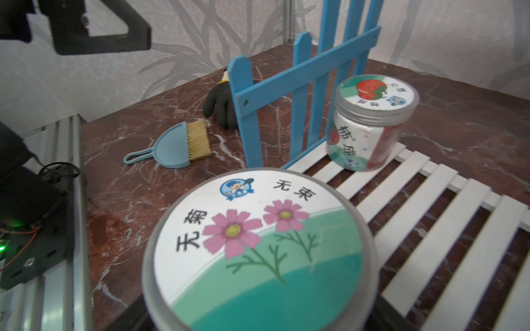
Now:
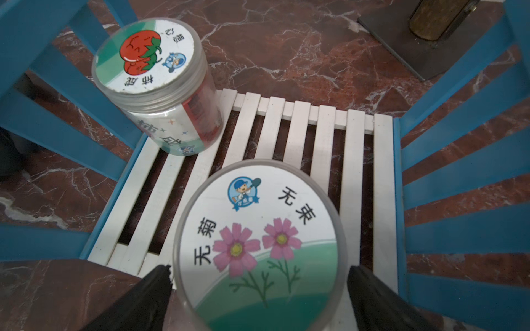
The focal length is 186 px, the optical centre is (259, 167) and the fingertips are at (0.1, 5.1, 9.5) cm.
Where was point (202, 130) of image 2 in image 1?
[374, 156]
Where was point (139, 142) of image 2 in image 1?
[314, 144]
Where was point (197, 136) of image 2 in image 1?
[368, 158]
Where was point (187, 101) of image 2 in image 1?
[388, 128]
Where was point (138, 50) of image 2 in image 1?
[369, 88]
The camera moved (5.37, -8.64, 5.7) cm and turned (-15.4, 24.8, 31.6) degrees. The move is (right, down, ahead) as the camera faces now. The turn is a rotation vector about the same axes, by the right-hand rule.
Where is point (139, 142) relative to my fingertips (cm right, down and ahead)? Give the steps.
Match in image 1: (314, 144)
Lens distortion: small
Corrected for the turn = (314, 144) rotated by (15.4, -24.8, -31.6) degrees = (200, 87)
Shift in x = 200 − 139 = 61 px
Pixels from centre = 200 − 259 = -59 px
Depth = (focal length × move right − pixels from centre × move ahead) / shift = (186 × 5.37 − (-59) × 5.7) / 61 = (998.82 − (-336.3)) / 61 = 1335.12 / 61 = 21.9 cm
Right of the camera ≈ -14.1 cm
Down from the camera ≈ -2.7 cm
From the fingertips = (right, down, depth) − fingertips = (-14.1, -2.7, 21.9) − (0.1, 5.1, 9.5) = (-14.2, -7.8, 12.4) cm
Between the fingers? no
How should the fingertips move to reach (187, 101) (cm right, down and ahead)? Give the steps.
Match in image 1: (388, 128)
Lens distortion: small
Corrected for the turn = (388, 128) rotated by (15.4, -24.8, -31.6) degrees = (254, 42)
Shift in x = 254 − 187 = 67 px
Pixels from centre = 254 − 259 = -5 px
Depth = (focal length × move right − pixels from centre × move ahead) / shift = (186 × 5.37 − (-5) × 5.7) / 67 = (998.82 − (-28.5)) / 67 = 1027.32 / 67 = 15.3 cm
Right of the camera ≈ -5.9 cm
Down from the camera ≈ -5.0 cm
From the fingertips = (right, down, depth) − fingertips = (-5.9, -5.0, 15.3) − (0.1, 5.1, 9.5) = (-6.0, -10.1, 5.8) cm
Between the fingers? no
